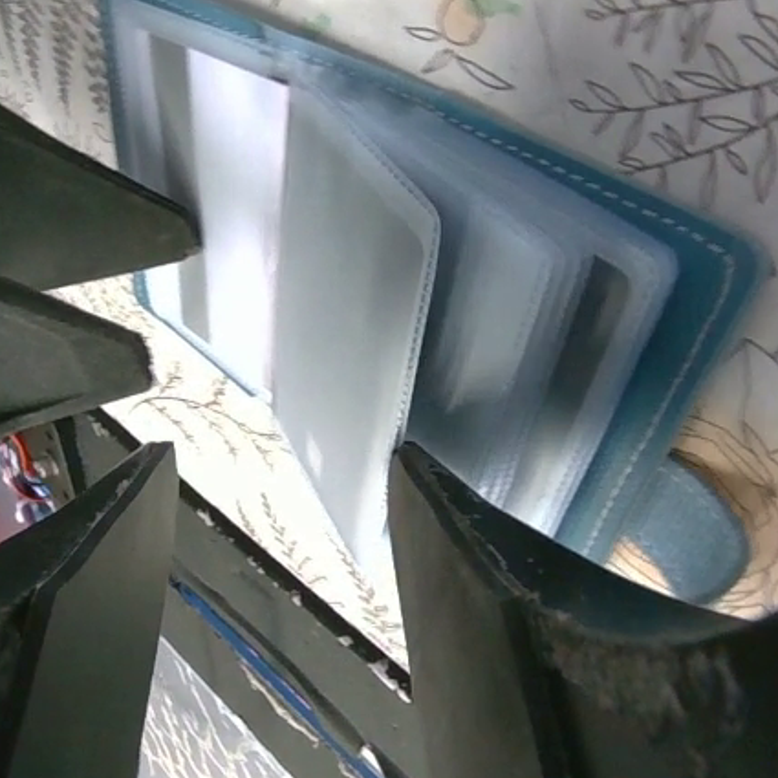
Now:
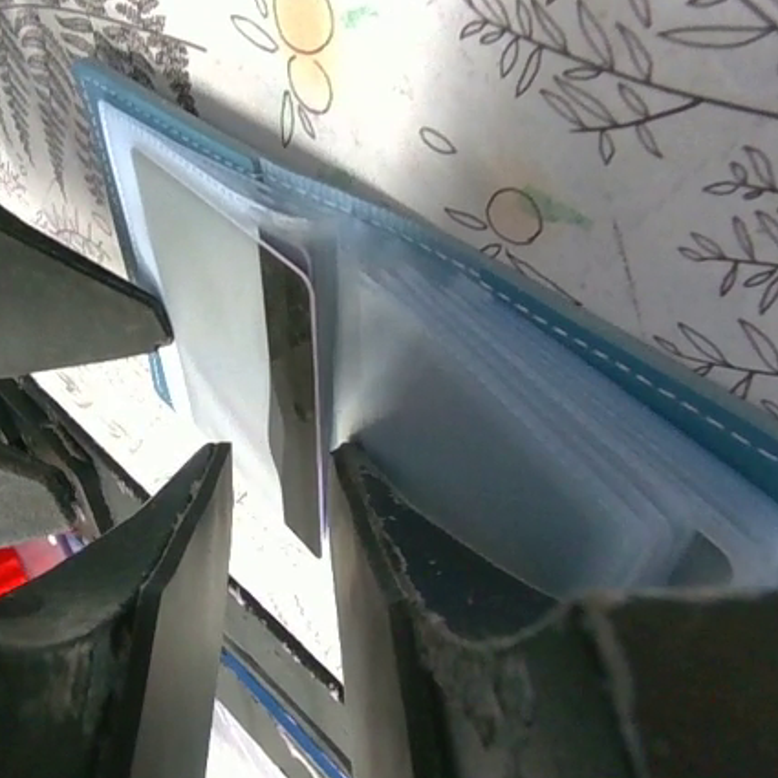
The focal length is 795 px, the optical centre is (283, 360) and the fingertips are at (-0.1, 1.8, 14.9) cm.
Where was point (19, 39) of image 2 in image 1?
out of view
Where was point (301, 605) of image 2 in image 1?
[267, 502]
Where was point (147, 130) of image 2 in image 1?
[163, 14]
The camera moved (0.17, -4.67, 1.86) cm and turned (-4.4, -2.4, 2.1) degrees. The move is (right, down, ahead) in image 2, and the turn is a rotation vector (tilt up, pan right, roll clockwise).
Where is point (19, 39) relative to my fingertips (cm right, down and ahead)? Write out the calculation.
Same point in image 1: out of view, so can't triangulate
Depth ~ 19.5 cm
Right of the camera ~ -6.6 cm
Down from the camera ~ -8.0 cm
From the fingertips = (right, down, depth) - fingertips = (-6.6, -8.0, 19.5) - (-0.1, 1.8, 14.9) = (-6.5, -9.8, 4.6) cm
Is that point where the fingertips would close? no
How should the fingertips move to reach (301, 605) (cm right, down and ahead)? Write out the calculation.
Same point in image 1: (267, 502)
Lens distortion: small
Corrected for the turn = (267, 502) rotated by (4.4, 2.4, -2.1) degrees = (304, 440)
Disparity in y = 440 - 605 = -165 px
Pixels from centre = 440 - 360 = 80 px
Depth = (focal length * move down - pixels from centre * move ahead) / disparity = (795 * (-4.67) - 80 * 1.86) / (-165) = (-3712.65 - 148.8) / (-165) = -3861.45 / (-165) = 23.4 cm
Right of the camera = (x - centre x) * depth / focal length = (301 - 283) * 23.4 / 795 = 0.5 cm
Down from the camera = (y - centre y) * depth / focal length = (605 - 360) * 23.4 / 795 = 7.2 cm
From the fingertips = (right, down, depth) - fingertips = (0.5, 7.2, 23.4) - (-0.1, 1.8, 14.9) = (0.6, 5.4, 8.5) cm
Is that point where the fingertips would close? no
